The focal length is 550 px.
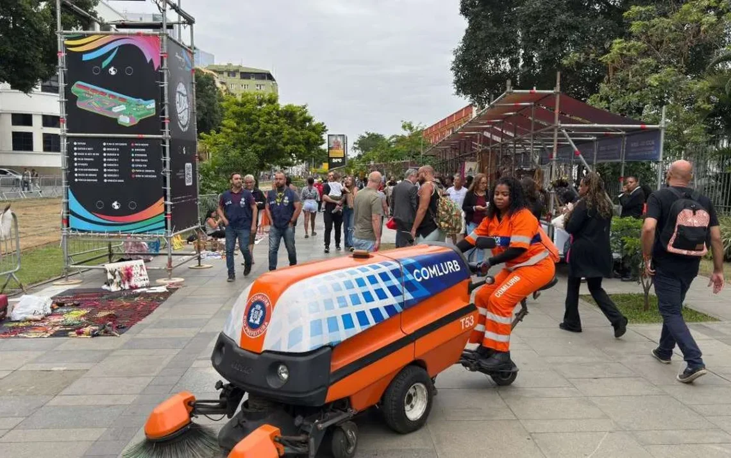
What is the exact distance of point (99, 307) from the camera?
24.6 ft

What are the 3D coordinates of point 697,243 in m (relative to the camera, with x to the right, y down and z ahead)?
(2.93, 0.13, 4.80)

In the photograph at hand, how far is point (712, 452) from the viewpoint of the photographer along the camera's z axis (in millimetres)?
3539

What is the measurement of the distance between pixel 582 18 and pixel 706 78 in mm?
8855

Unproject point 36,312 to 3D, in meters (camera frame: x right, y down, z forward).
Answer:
(-4.14, 1.05, 6.88)

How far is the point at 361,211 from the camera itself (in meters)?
8.18

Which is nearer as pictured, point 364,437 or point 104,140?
point 364,437

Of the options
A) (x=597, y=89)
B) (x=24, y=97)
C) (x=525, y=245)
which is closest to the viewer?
(x=525, y=245)

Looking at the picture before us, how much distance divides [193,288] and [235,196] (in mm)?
1696

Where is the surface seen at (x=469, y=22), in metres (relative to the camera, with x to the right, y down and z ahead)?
(4.61, -9.16, 24.16)

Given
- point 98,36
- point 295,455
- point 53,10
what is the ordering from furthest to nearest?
point 53,10, point 98,36, point 295,455

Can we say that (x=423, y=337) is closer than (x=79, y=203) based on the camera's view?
Yes

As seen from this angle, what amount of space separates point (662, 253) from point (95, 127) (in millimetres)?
8293

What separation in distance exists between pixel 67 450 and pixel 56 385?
1.36 metres

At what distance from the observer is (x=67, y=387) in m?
4.73

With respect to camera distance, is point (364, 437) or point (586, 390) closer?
point (364, 437)

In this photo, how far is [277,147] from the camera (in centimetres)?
3167

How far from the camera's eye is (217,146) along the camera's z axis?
75.7 feet

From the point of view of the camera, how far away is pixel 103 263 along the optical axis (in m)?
11.0

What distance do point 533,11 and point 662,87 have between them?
8.31 metres

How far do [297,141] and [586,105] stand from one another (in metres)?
26.0

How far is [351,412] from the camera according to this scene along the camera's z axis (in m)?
3.31

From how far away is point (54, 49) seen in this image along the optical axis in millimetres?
29984
